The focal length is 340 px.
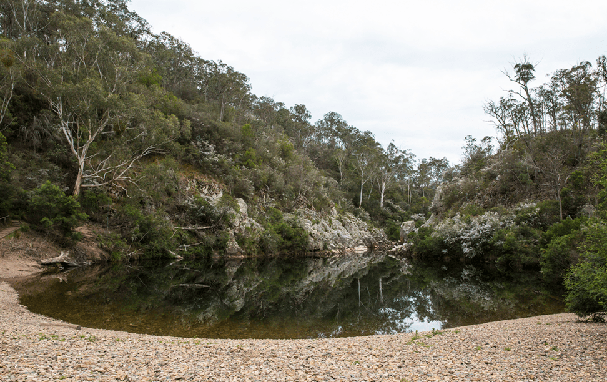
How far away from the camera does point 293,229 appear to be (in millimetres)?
36541

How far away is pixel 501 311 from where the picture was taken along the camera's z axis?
13.3m

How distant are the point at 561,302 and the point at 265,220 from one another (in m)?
26.6

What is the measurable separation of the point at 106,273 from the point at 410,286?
17302mm

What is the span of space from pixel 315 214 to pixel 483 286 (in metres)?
26.2

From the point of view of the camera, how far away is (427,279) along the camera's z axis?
2272 cm

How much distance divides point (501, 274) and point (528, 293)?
25.8 ft

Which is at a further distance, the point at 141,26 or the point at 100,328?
the point at 141,26

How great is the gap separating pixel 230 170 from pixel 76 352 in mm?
31044

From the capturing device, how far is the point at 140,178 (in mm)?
26845

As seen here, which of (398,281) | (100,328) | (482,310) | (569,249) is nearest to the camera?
(100,328)

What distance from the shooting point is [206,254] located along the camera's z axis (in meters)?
29.7

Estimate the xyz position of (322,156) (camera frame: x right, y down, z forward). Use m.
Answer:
(3.66, -6.70, 66.13)

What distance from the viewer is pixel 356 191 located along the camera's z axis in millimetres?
61004

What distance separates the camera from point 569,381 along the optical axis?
5.17m

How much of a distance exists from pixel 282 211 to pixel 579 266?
3311cm

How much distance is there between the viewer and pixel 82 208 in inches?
923

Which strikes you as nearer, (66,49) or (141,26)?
(66,49)

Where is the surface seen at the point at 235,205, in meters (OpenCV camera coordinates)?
(-6.26, 1.28, 31.52)

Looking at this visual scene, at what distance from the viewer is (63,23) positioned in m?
23.5

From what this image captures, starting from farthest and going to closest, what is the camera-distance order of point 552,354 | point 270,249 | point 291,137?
1. point 291,137
2. point 270,249
3. point 552,354

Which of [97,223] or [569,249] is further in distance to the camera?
[97,223]

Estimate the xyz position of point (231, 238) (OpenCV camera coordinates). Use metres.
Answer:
(-6.45, 4.26, 30.85)
